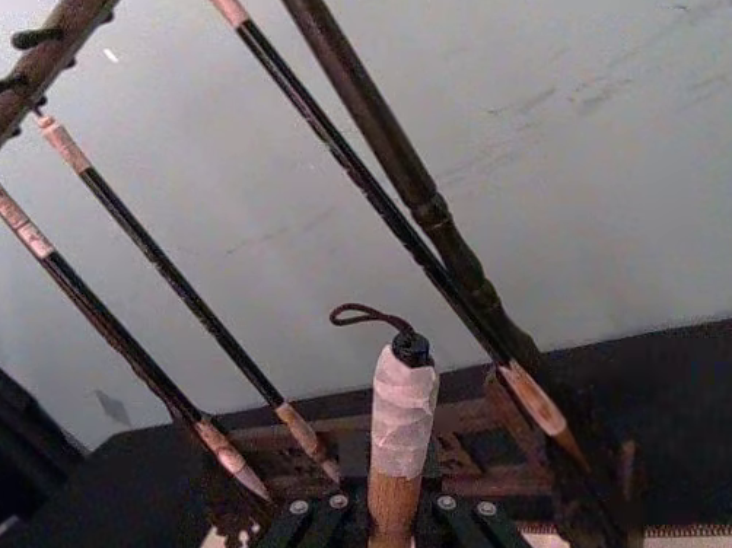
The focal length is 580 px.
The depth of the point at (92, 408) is 85.9 cm.
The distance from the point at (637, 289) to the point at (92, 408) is 78.5 cm.
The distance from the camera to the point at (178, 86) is 42.6 cm.
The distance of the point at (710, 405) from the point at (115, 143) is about 47.8 cm.
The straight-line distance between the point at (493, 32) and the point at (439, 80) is 4.3 cm.
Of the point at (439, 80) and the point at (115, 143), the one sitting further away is the point at (115, 143).
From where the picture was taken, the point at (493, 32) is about 31.8 cm away.
